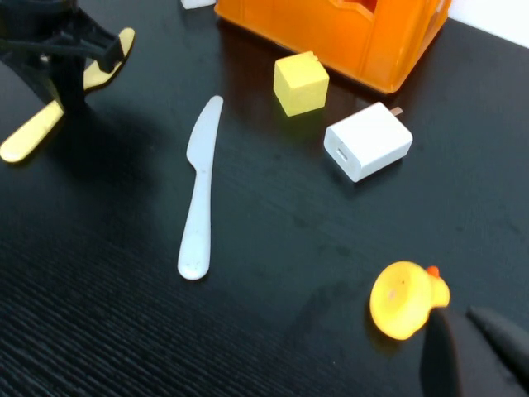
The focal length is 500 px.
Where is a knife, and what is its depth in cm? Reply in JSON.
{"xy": [195, 246], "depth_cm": 38.0}
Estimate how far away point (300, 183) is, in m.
0.415
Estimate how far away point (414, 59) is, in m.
0.456
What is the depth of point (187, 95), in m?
0.458
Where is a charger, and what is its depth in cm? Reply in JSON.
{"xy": [369, 140], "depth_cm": 40.5}
